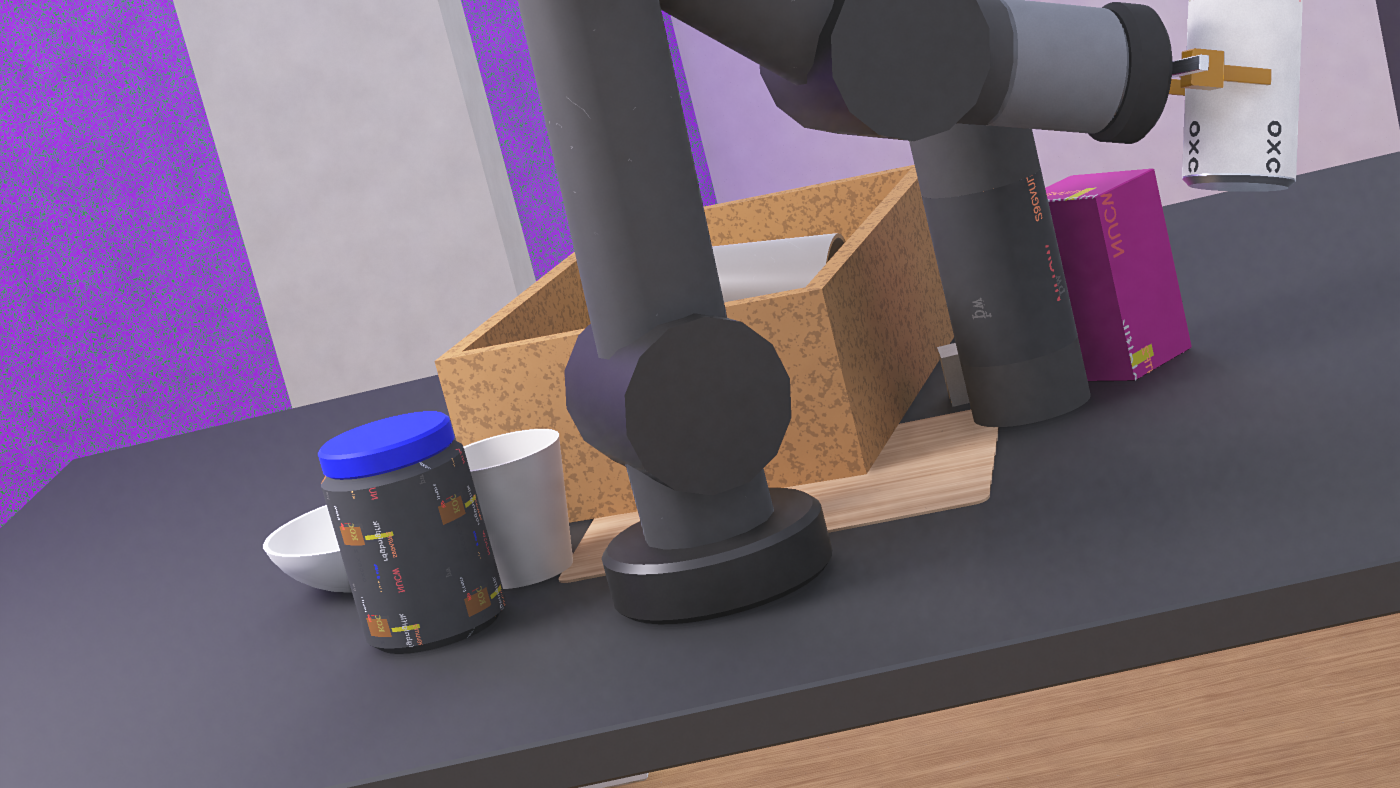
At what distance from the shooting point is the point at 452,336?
3.325 metres

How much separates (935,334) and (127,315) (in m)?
2.555

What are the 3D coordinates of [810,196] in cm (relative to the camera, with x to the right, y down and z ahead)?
(8.2, -14.7, 196.7)

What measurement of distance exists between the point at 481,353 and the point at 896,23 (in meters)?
0.388

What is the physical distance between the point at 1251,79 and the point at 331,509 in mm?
583

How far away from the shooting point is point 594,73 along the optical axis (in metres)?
1.382

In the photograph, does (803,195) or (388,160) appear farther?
(388,160)

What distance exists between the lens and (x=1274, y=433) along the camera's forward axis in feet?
4.935

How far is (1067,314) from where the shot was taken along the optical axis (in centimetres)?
164.8

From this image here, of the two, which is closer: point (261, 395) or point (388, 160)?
point (388, 160)

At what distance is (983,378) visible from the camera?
5.413 feet

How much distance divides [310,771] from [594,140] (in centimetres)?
36.0

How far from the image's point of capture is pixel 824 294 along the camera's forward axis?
1.602m

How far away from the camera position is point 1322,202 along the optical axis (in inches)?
80.99

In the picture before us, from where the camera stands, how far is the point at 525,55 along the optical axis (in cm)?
487.2

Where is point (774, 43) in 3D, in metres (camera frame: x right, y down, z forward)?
(0.040, -0.190, 1.429)

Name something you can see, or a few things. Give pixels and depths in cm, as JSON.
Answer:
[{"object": "jar", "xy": [411, 533], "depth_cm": 148.2}, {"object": "box", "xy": [1119, 272], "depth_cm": 167.5}]
